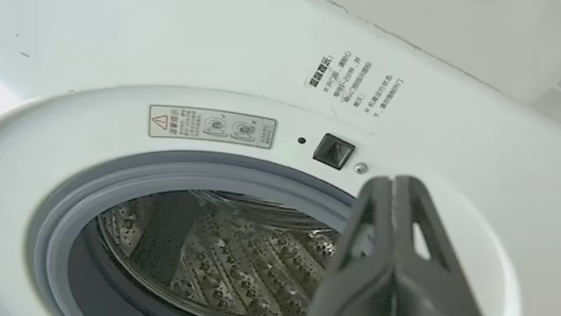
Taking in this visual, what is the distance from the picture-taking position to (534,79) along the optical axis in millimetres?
332

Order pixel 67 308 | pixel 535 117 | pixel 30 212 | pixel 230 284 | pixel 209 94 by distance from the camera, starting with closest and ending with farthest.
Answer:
pixel 535 117 → pixel 209 94 → pixel 30 212 → pixel 67 308 → pixel 230 284

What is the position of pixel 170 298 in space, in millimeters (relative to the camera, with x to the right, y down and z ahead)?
(-126, 165, 651)

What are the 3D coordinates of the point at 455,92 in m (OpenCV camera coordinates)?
(0.100, -0.039, 0.290)

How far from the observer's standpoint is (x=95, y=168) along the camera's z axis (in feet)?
1.33

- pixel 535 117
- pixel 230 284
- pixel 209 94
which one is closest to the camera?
pixel 535 117

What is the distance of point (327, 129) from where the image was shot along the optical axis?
346 millimetres

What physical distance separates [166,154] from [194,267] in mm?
467

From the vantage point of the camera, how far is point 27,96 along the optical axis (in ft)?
1.15

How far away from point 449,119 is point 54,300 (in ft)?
1.32

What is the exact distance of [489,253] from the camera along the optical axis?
0.38 meters

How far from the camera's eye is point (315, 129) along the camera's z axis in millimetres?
348

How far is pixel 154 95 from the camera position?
1.153 ft

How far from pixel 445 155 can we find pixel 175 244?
1.781ft

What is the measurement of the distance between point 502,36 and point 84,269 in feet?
1.41

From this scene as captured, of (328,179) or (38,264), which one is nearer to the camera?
(328,179)

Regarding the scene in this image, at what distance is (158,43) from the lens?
0.31 metres

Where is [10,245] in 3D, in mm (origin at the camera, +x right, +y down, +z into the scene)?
(-218, 72, 476)

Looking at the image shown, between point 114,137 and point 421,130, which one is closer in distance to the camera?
point 421,130

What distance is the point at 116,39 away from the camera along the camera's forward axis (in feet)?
1.02

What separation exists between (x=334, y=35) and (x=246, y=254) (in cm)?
61.7

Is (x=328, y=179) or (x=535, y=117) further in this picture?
(x=328, y=179)

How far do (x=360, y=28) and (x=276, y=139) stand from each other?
0.358 ft
